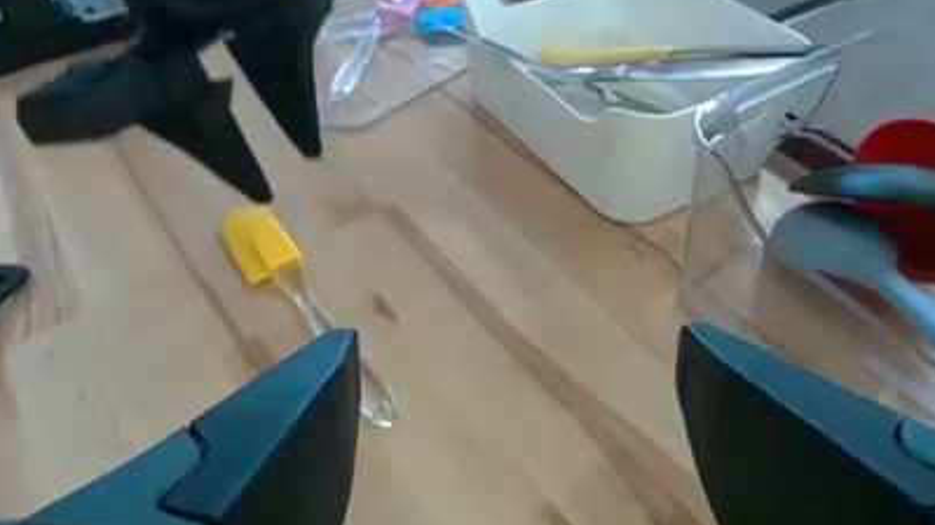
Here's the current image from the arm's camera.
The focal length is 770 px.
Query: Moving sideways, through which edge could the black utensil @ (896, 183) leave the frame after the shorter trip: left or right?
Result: Right
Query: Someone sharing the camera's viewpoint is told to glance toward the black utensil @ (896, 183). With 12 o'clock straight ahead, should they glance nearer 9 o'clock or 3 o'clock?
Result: 3 o'clock
